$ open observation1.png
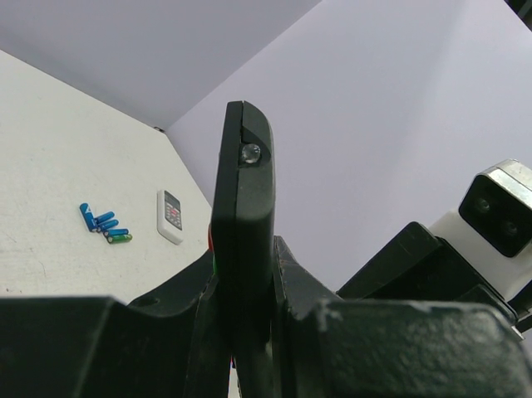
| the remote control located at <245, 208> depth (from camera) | 3.1 inches |
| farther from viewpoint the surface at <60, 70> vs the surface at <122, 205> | The surface at <60, 70> |
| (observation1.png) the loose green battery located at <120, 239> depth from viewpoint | 18.4 inches |
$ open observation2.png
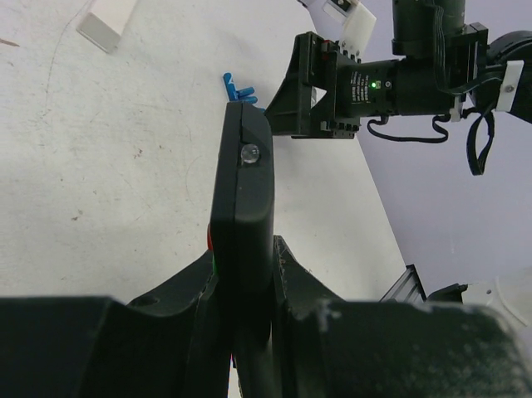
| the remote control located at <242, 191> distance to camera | 3.0 inches |
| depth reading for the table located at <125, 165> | 10.5 inches |
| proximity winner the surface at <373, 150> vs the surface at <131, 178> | The surface at <131, 178> |
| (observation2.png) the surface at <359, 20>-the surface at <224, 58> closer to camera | The surface at <359, 20> |
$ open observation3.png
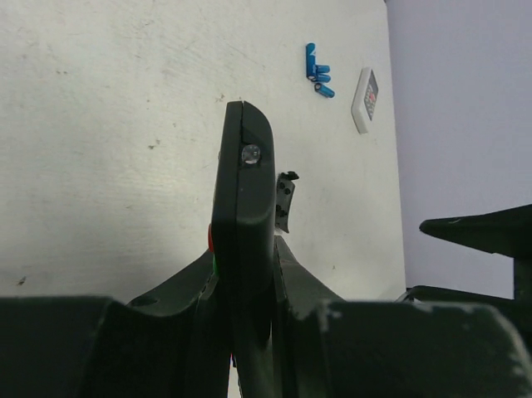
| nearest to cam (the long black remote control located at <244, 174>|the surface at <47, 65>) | The long black remote control located at <244, 174> |
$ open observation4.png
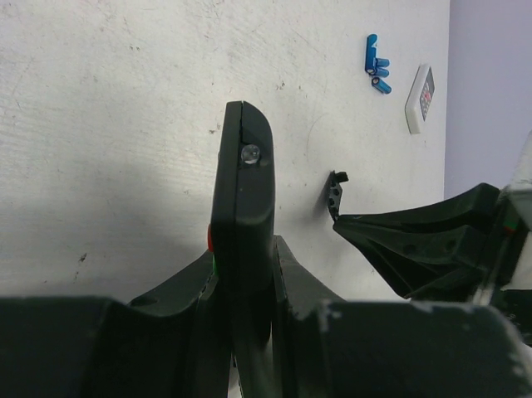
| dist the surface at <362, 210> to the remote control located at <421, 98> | 9.9 inches |
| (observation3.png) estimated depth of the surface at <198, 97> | 9.3 inches |
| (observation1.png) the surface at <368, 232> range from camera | 31.9 inches |
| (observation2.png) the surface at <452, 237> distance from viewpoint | 28.7 inches |
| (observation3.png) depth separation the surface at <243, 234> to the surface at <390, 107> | 26.9 inches |
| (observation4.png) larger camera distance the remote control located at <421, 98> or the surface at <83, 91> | The remote control located at <421, 98> |
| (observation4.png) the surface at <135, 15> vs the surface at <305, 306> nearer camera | The surface at <305, 306> |
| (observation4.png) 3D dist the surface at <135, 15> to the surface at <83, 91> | 1.9 inches |
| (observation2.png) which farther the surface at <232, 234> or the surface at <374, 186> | The surface at <374, 186> |
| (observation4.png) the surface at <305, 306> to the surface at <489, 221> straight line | 7.7 inches |
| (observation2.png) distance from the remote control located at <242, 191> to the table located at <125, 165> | 8.7 inches |
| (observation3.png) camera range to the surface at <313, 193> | 15.2 inches |
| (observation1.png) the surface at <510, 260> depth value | 7.3 inches |
